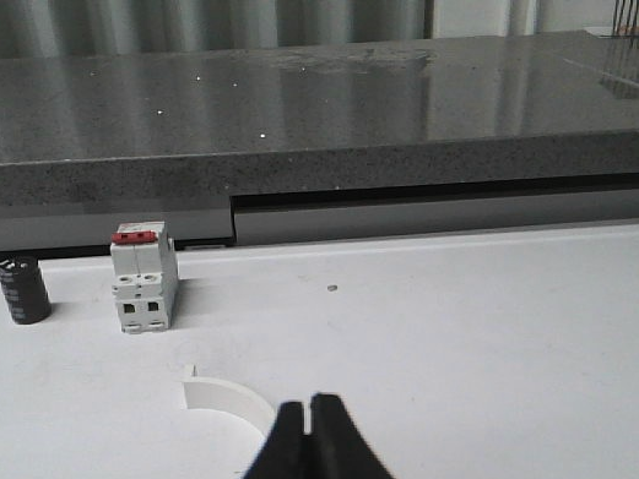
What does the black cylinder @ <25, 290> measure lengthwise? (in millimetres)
55
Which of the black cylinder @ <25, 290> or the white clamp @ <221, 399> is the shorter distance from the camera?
white clamp
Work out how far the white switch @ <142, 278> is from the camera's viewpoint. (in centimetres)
44.7
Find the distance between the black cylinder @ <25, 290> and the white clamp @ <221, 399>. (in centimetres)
19.7
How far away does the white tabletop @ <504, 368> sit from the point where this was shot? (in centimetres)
40.9
